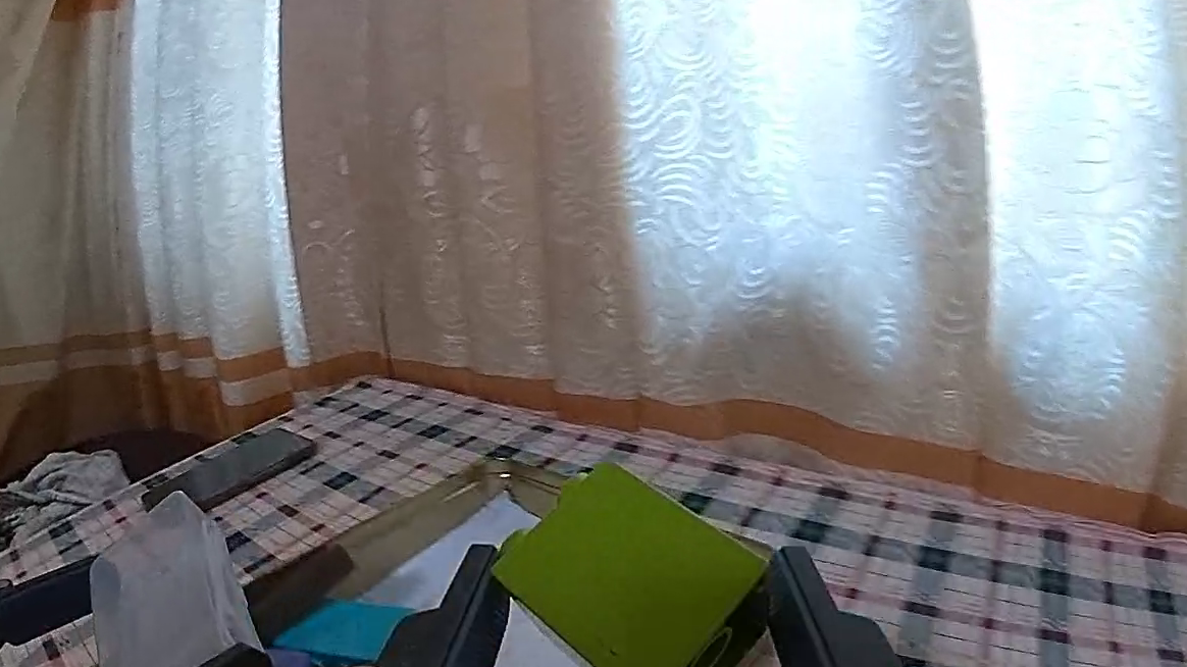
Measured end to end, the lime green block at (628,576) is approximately 1.7 in.
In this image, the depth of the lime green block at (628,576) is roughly 4.0 in.
